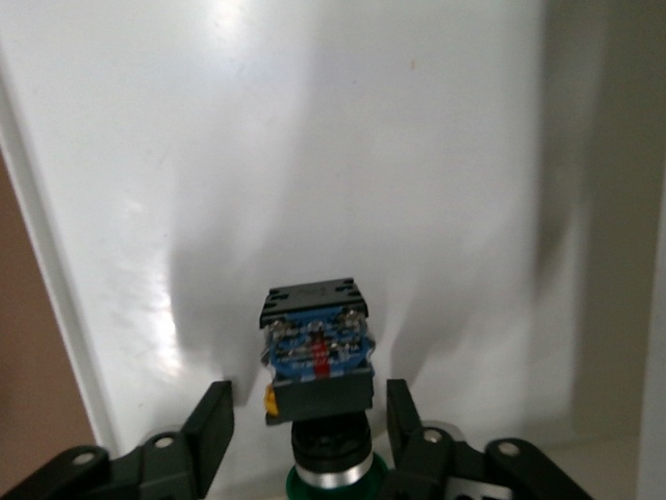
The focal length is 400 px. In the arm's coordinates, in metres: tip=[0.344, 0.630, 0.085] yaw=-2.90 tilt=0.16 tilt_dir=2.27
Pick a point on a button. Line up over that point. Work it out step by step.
Button: pixel (315, 344)
Where the gripper would land: (308, 398)
Gap right in the image ≈ 0.003 m
Gap up in the image ≈ 0.040 m
Image right, in the arm's axes = (cos(yaw), sin(yaw)) = (cos(-2.90), sin(-2.90)) = (-0.971, -0.239)
Image up, in the arm's axes = (-sin(yaw), cos(yaw)) = (0.239, -0.971)
Move = gap right × image right + gap up × image up = 0.003 × (-0.971, -0.239) + 0.040 × (0.239, -0.971) = (0.007, -0.040) m
New position = tip + move = (0.344, 0.630) + (0.007, -0.040) = (0.351, 0.590) m
Length of the move = √(0.007² + (-0.040)²) = 0.041 m
Lined up before moving (within 0.02 m)? 0.041 ≥ 0.02, so no
